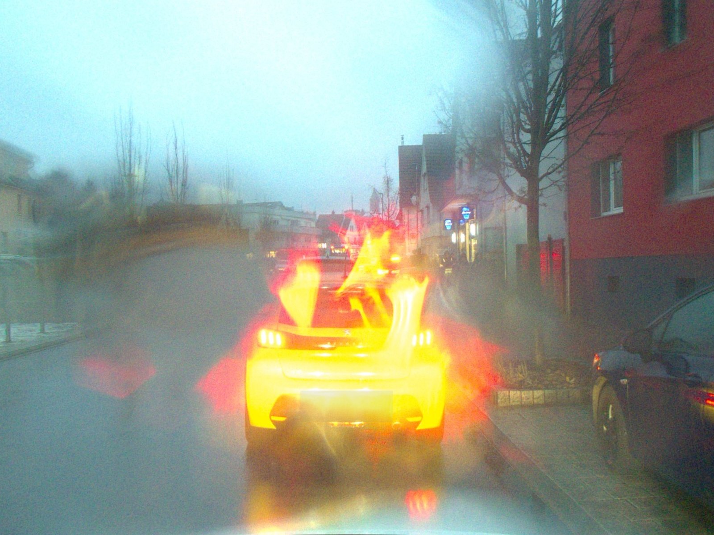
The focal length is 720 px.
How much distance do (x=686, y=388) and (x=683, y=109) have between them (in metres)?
9.46

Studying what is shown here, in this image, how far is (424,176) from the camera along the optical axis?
179ft

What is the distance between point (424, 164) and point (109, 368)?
149 feet

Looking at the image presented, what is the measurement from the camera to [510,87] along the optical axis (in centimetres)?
822

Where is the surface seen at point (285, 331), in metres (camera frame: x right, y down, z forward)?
(-0.57, 0.49, 5.76)

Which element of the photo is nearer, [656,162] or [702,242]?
[702,242]

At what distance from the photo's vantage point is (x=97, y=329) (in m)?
15.7

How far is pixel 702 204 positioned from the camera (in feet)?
38.6

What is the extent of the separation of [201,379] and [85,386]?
4.75ft

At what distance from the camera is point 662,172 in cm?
1310

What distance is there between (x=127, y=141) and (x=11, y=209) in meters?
30.0

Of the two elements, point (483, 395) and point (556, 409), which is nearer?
point (556, 409)

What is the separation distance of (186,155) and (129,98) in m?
6.36

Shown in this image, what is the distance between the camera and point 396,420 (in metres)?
5.60

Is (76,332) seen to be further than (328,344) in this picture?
Yes

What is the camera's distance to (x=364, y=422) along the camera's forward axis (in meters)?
5.57

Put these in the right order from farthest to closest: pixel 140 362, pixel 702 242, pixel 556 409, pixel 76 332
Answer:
pixel 76 332 > pixel 702 242 > pixel 140 362 > pixel 556 409

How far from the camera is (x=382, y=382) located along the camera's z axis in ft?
18.6

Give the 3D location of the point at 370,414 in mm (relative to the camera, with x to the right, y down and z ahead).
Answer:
(102, 1080, 5560)

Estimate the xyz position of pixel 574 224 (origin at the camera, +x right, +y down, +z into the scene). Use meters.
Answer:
(5.31, -0.99, 17.64)

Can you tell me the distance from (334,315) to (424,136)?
48.1 meters

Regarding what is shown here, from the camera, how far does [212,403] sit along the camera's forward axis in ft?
26.3

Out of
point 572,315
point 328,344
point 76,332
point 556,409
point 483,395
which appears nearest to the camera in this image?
point 328,344
